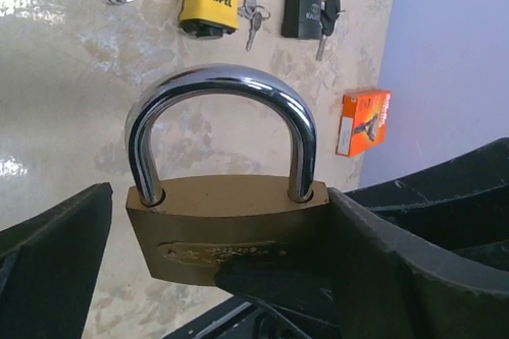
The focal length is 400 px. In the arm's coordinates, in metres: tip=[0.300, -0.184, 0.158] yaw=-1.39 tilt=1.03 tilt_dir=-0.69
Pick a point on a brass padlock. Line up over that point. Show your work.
Brass padlock: pixel (198, 222)
Spot straight below the gripper: (213, 191)
Offset right in the picture ~ -0.019 m
Offset up in the picture ~ -0.001 m
Picture right, in the arm's axes = (cos(yaw), sin(yaw)) = (cos(-1.39), sin(-1.39)) = (0.180, -0.984)
Picture up, in the arm's axes = (-sin(yaw), cos(yaw)) = (0.984, 0.180)
Move = offset right * picture right + offset up * picture up = -0.019 * (0.180, -0.984) + (-0.001) * (0.984, 0.180) = (-0.004, 0.019) m
New position = tip + move = (0.300, -0.184) + (-0.004, 0.019) = (0.296, -0.165) m
Length of the move = sqrt((-0.004)**2 + 0.019**2) = 0.019 m
Lined up already (within 0.02 m)? 0.019 < 0.02, so yes
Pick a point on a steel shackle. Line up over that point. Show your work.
Steel shackle: pixel (250, 82)
Spot straight below the gripper: (213, 191)
Offset right in the picture ~ -0.024 m (measured in the arm's xy plane; from this camera angle, the point appears right of the landing spot)
Offset up in the picture ~ 0.047 m
Picture right, in the arm's axes = (cos(yaw), sin(yaw)) = (cos(-1.39), sin(-1.39)) = (0.180, -0.984)
Picture up, in the arm's axes = (-sin(yaw), cos(yaw)) = (0.984, 0.180)
Move = offset right * picture right + offset up * picture up = -0.024 * (0.180, -0.984) + 0.047 * (0.984, 0.180) = (0.042, 0.032) m
New position = tip + move = (0.300, -0.184) + (0.042, 0.032) = (0.342, -0.152) m
Length of the move = sqrt(0.042**2 + 0.032**2) = 0.053 m
Lined up already (within 0.02 m)? 0.053 >= 0.02, so no
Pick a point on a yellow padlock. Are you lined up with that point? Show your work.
Yellow padlock: pixel (209, 13)
Spot straight below the gripper: (213, 191)
Offset right in the picture ~ 0.137 m
Offset up in the picture ~ 0.069 m
Picture right, in the arm's axes = (cos(yaw), sin(yaw)) = (cos(-1.39), sin(-1.39)) = (0.180, -0.984)
Picture up, in the arm's axes = (-sin(yaw), cos(yaw)) = (0.984, 0.180)
Move = offset right * picture right + offset up * picture up = 0.137 * (0.180, -0.984) + 0.069 * (0.984, 0.180) = (0.093, -0.122) m
New position = tip + move = (0.300, -0.184) + (0.093, -0.122) = (0.393, -0.306) m
Length of the move = sqrt(0.093**2 + (-0.122)**2) = 0.153 m
Lined up (within 0.02 m)? 0.153 >= 0.02, so no
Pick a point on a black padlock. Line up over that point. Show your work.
Black padlock: pixel (302, 15)
Spot straight below the gripper: (213, 191)
Offset right in the picture ~ 0.293 m
Offset up in the picture ~ 0.069 m
Picture right, in the arm's axes = (cos(yaw), sin(yaw)) = (cos(-1.39), sin(-1.39)) = (0.180, -0.984)
Picture up, in the arm's axes = (-sin(yaw), cos(yaw)) = (0.984, 0.180)
Move = offset right * picture right + offset up * picture up = 0.293 * (0.180, -0.984) + 0.069 * (0.984, 0.180) = (0.121, -0.276) m
New position = tip + move = (0.300, -0.184) + (0.121, -0.276) = (0.421, -0.460) m
Length of the move = sqrt(0.121**2 + (-0.276)**2) = 0.301 m
Lined up already (within 0.02 m)? 0.301 >= 0.02, so no
